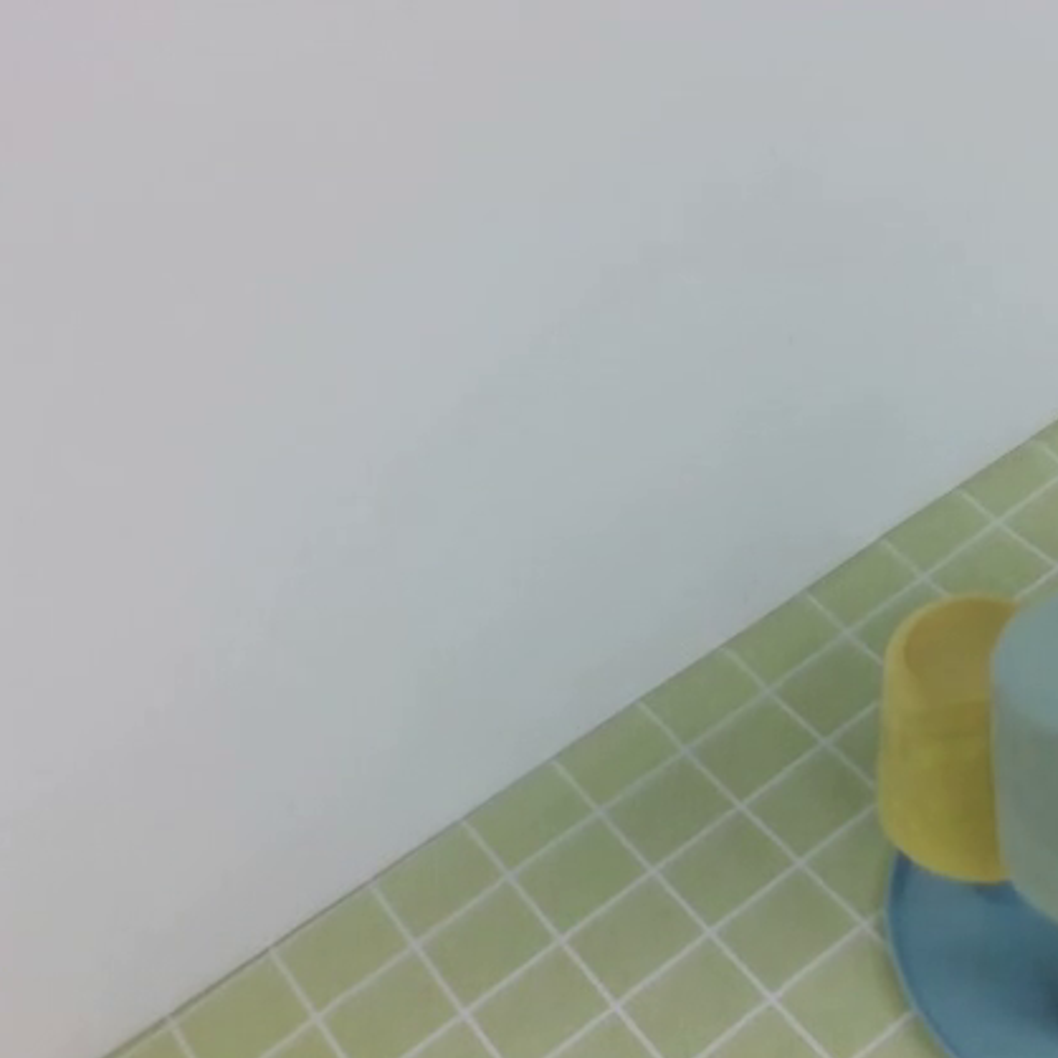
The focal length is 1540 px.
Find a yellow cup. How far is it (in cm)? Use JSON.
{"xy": [942, 732], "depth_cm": 49.1}
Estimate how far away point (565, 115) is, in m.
0.464
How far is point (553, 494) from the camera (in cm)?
55.9
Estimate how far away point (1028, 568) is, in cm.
68.3
